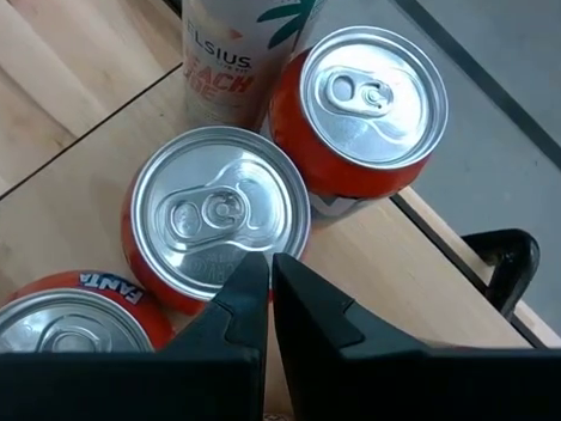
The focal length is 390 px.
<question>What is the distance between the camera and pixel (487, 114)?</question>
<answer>140.0cm</answer>
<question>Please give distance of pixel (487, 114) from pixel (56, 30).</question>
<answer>143.3cm</answer>
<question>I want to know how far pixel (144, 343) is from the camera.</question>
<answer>10.3cm</answer>
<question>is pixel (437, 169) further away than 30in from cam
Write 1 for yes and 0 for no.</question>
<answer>1</answer>
